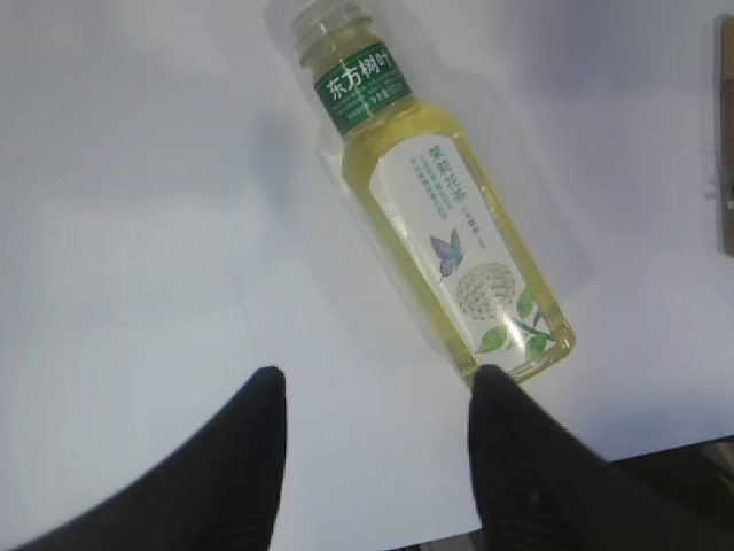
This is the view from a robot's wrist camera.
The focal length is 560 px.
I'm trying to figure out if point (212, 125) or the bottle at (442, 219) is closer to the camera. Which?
The bottle at (442, 219), by the look of it.

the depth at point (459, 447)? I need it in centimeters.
It's about 33.5 cm away.

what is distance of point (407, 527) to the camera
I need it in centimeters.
34.0 cm or so.

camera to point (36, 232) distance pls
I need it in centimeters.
The camera is 31.0 cm from point (36, 232).

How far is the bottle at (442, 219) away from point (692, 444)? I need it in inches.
Roughly 8.9 in.

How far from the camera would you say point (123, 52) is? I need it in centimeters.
It's roughly 30.0 cm from the lens.

